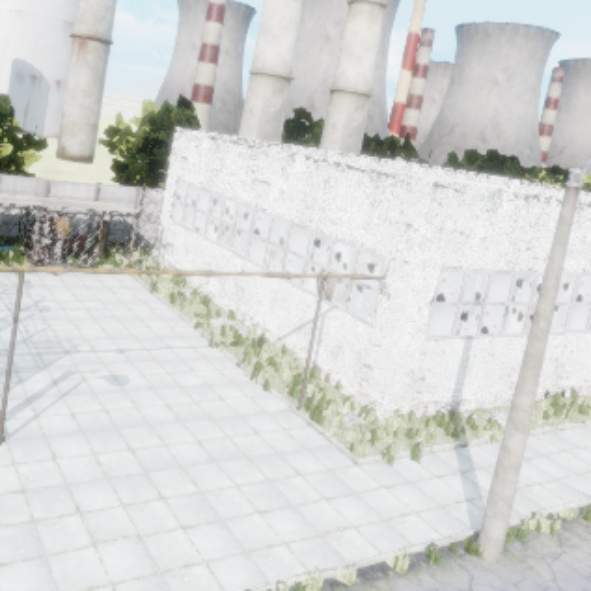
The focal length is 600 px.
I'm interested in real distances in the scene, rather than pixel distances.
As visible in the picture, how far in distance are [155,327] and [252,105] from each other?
18.5 metres

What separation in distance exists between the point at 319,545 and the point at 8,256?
71.7 feet

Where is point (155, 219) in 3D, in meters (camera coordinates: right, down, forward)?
(-8.45, -4.58, 34.94)

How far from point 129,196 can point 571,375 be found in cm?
2460

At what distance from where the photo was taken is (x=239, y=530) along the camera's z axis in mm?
14347

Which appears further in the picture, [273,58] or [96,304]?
[273,58]

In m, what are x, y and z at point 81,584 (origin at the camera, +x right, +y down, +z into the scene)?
(-4.03, 5.22, 11.63)

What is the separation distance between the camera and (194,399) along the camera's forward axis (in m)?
19.5

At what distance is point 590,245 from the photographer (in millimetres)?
25678

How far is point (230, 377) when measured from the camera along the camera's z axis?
71.5 feet

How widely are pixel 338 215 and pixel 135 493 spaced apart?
40.4 ft

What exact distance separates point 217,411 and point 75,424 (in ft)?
14.7

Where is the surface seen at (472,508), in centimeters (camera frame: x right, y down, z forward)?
(428, 520, 1786)

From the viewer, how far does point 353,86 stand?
40.6m

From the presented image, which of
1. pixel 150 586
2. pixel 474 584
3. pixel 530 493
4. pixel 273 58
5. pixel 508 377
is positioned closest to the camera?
pixel 150 586

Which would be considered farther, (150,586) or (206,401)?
(206,401)

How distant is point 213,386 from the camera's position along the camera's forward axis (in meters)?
20.7

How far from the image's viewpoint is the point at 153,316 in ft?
84.8

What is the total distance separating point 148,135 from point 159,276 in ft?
47.1

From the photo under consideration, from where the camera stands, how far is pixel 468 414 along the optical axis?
23.7 meters

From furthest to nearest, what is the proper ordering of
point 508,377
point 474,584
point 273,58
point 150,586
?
point 273,58, point 508,377, point 474,584, point 150,586

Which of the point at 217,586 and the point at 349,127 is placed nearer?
the point at 217,586

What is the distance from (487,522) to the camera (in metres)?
15.7
